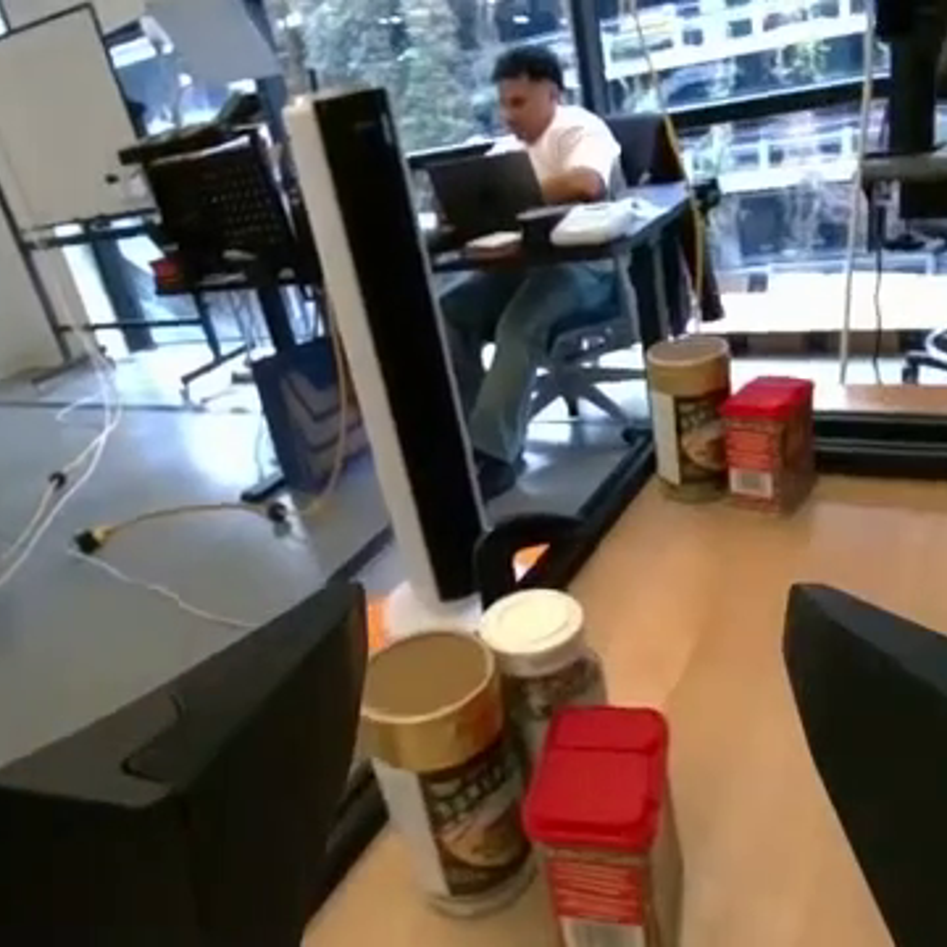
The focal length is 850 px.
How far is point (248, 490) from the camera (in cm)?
301.5
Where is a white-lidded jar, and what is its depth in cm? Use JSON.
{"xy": [535, 619], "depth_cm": 36.3}
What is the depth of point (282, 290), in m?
2.81
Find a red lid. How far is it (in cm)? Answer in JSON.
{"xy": [598, 779], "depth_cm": 31.1}
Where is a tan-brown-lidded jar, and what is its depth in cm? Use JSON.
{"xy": [435, 735], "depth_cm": 31.7}
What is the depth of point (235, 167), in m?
2.23
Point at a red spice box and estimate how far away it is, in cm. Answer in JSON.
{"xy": [764, 411], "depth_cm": 56.9}
